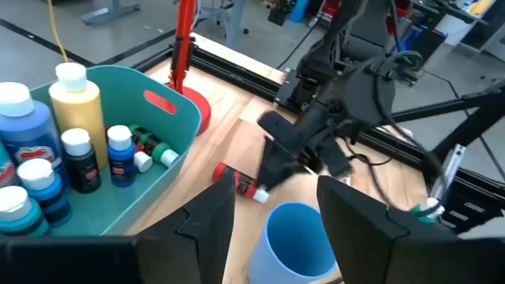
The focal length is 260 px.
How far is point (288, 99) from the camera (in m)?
0.65
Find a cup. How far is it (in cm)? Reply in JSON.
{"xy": [292, 259], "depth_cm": 34.6}
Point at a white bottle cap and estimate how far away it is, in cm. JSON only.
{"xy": [35, 173], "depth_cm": 25.8}
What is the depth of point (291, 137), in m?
0.32
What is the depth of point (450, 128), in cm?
291.1
